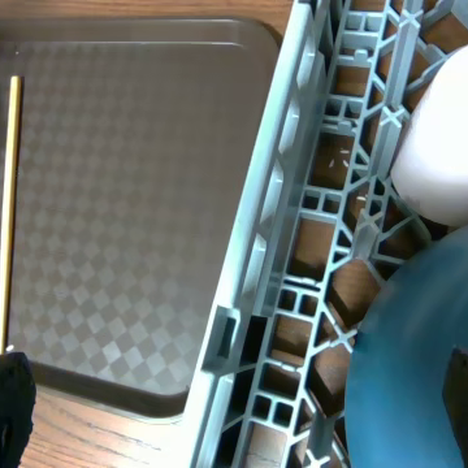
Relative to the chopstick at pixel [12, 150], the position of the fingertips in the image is lower.
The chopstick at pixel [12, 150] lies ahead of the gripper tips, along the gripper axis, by 285 millimeters.
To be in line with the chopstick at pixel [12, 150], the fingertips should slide 188 millimeters to the left.
